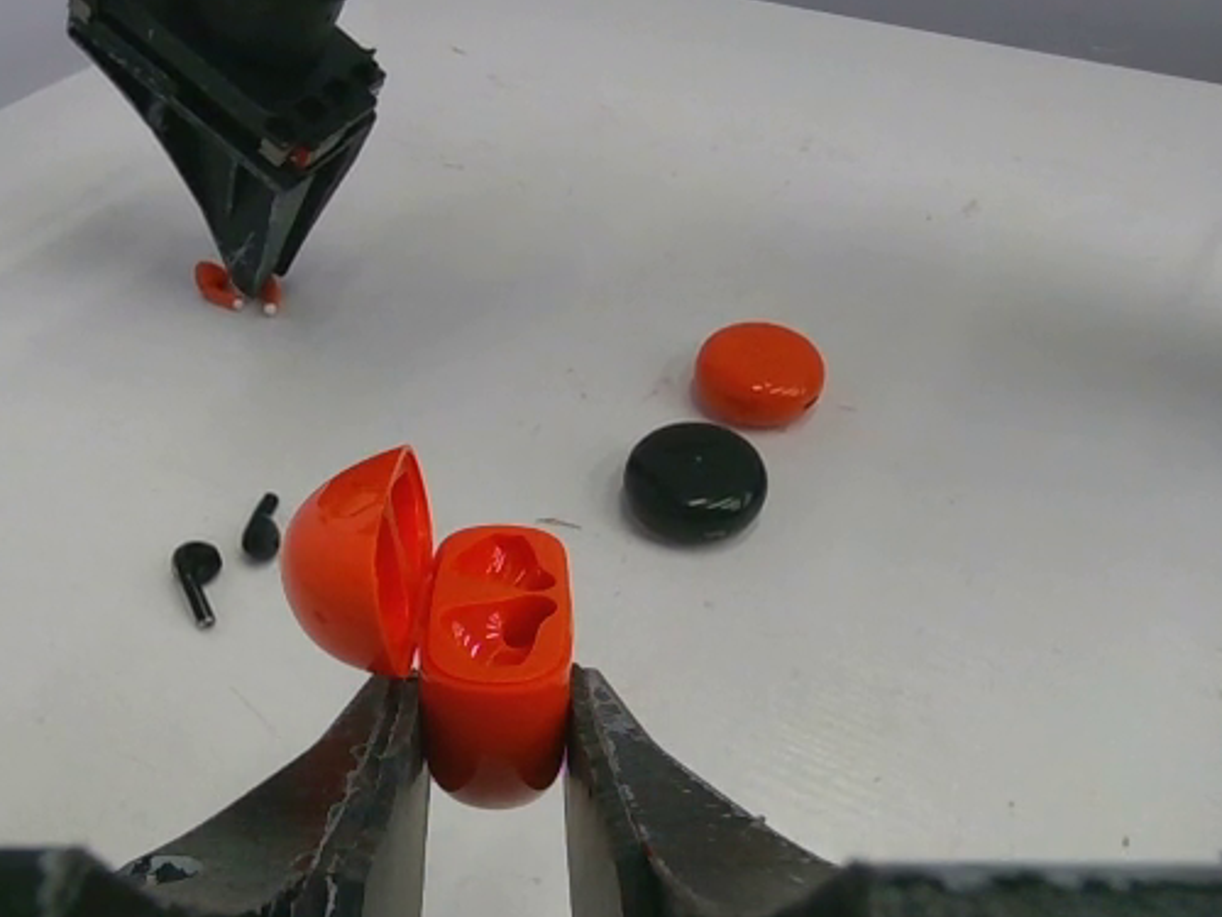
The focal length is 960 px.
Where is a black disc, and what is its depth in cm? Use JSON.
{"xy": [695, 482], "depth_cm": 32.4}
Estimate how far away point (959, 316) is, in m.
0.41
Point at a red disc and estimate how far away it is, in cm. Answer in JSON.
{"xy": [758, 370], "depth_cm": 36.2}
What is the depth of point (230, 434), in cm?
37.9
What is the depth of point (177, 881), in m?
0.07
